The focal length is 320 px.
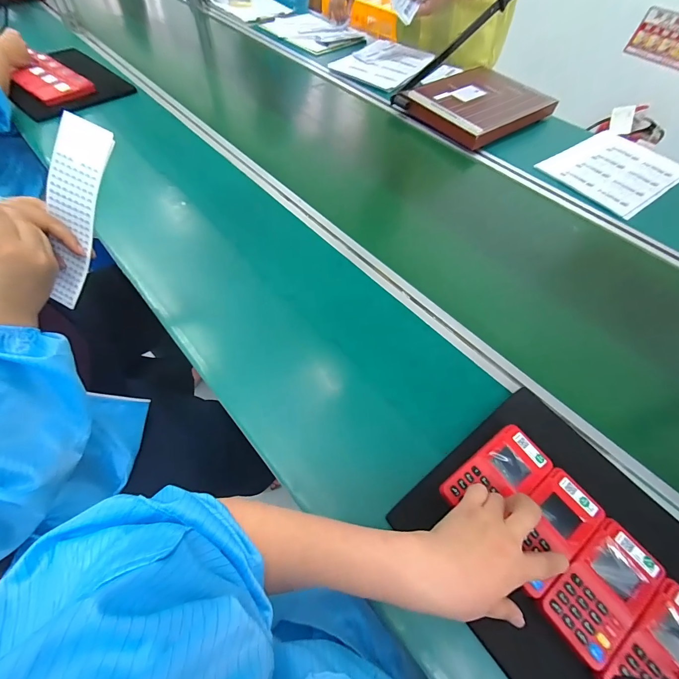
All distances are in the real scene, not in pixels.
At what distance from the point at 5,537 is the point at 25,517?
0.063 ft

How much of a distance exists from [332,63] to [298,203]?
1.995ft

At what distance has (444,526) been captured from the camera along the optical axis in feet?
0.922

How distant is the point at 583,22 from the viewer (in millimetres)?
1476

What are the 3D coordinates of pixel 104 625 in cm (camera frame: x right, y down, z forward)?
(-9.3, 11.3, 12.7)

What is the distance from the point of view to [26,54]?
73.8cm

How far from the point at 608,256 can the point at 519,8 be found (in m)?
1.912

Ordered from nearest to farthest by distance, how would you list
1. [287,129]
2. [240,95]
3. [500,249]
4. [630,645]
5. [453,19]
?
[630,645] < [500,249] < [453,19] < [240,95] < [287,129]

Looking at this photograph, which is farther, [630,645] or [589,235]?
[589,235]

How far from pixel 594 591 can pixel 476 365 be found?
0.258 m

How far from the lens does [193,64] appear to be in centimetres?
153.2

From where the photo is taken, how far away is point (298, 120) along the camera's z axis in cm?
151.8

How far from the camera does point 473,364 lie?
0.458 metres

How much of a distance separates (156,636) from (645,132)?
85.29 inches

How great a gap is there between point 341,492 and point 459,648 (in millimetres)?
210

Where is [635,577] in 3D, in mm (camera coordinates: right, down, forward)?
(283, 228, 306)

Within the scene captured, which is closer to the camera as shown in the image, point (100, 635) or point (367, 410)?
point (100, 635)

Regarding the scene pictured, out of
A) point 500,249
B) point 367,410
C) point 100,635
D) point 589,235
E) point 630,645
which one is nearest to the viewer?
point 100,635

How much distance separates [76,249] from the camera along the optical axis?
1.336ft

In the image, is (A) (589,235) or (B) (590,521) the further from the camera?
(A) (589,235)

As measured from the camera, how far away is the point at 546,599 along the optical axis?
29.9 cm

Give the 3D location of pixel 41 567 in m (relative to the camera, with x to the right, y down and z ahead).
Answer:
(-0.189, 0.144, 0.203)

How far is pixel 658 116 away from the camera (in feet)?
4.597
